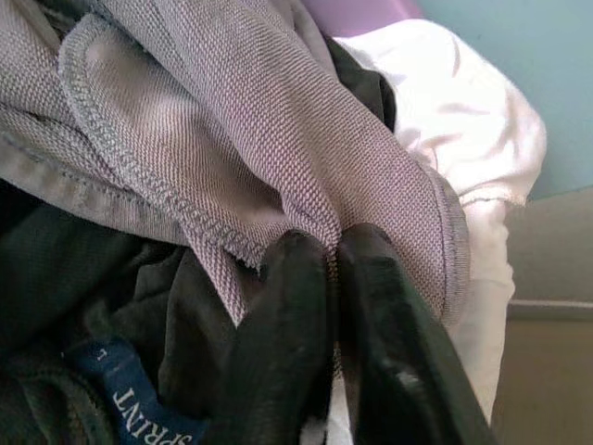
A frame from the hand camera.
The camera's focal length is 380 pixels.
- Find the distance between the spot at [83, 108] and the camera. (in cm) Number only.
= 9.7
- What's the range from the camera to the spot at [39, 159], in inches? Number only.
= 3.9
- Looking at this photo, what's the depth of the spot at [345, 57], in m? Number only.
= 0.163
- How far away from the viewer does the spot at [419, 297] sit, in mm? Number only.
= 65
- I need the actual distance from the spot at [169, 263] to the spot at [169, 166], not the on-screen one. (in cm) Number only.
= 3.2
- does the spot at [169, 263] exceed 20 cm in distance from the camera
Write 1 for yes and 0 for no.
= 0
